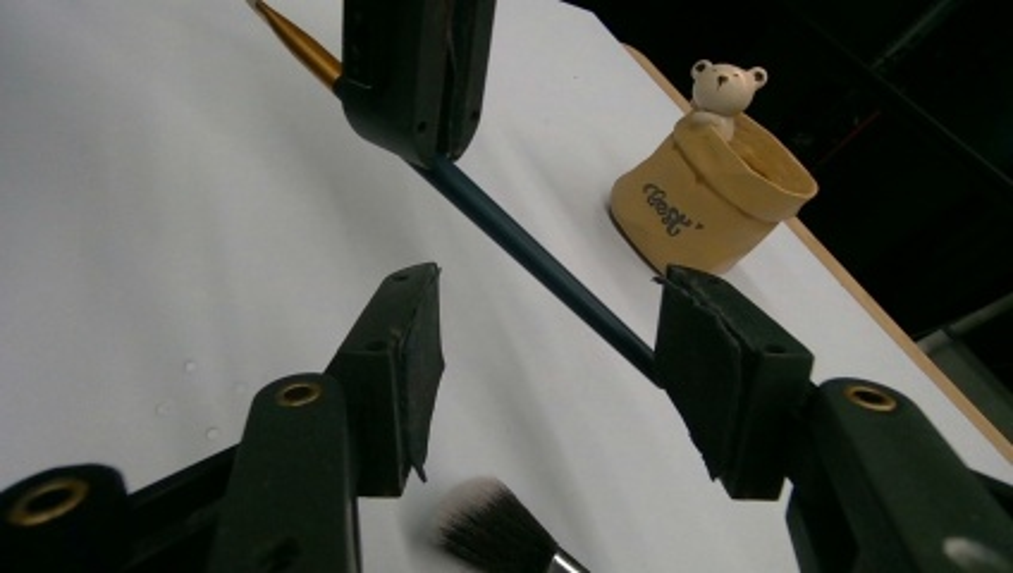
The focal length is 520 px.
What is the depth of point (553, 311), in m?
0.23
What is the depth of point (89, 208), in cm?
16.7
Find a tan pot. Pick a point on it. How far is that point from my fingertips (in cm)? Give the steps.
Where the fingertips would meet: at (546, 316), depth ≈ 11.2 cm
Tan pot: at (713, 192), depth ≈ 25.7 cm
Ahead = object depth − fingertip depth = 25.7 − 11.2 = 14.5 cm
Right of the fingertips ≈ 9.4 cm
Down from the fingertips ≈ -5.3 cm
Distance = √(ahead² + right² + down²) = √(14.5² + 9.4² + (-5.3)²) = 18.1 cm
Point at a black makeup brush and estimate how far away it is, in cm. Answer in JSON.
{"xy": [490, 531], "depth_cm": 14.2}
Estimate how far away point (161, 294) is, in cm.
16.0
